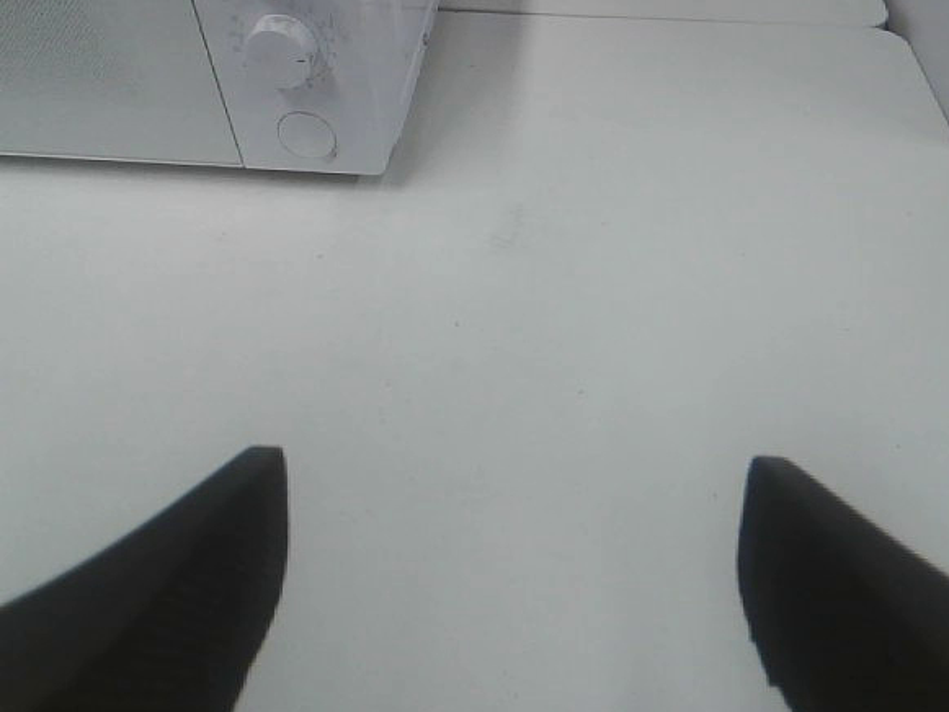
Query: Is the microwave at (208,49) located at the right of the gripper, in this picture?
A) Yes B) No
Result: B)
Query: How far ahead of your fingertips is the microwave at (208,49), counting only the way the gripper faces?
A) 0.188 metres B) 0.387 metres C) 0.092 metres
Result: B)
